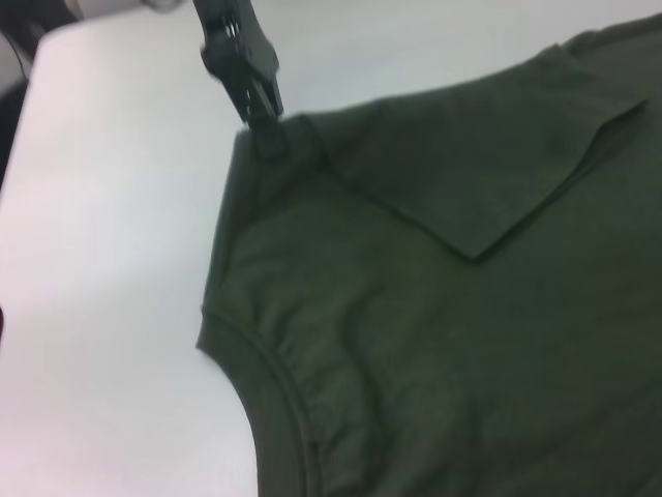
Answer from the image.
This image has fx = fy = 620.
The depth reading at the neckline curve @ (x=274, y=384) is thirty-two centimetres.
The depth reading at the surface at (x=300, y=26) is sixty-one centimetres.
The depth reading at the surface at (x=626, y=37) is forty-nine centimetres.
